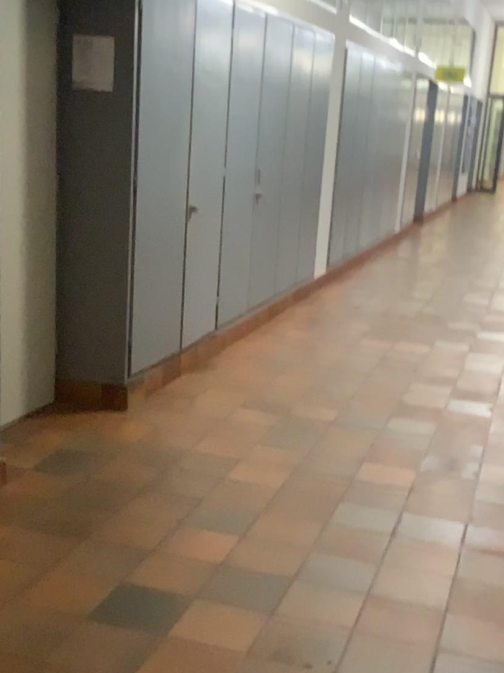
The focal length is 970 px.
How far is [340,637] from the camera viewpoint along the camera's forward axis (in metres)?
2.86

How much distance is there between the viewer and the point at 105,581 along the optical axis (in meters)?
3.11

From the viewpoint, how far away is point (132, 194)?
4.74 metres

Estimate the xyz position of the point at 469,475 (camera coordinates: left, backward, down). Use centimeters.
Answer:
(-95, -426, 61)

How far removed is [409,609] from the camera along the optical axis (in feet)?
10.0

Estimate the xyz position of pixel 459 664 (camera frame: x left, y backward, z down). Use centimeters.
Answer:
(-59, -275, 93)

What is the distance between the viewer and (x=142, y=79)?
4.66m

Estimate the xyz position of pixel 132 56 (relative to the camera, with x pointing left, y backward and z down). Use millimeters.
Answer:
(558, -4603, -1312)

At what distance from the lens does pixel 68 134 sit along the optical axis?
476 cm

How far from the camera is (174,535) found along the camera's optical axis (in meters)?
3.48

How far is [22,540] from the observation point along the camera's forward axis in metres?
3.35

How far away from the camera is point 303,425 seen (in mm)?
4795

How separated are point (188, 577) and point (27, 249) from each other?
80.8 inches
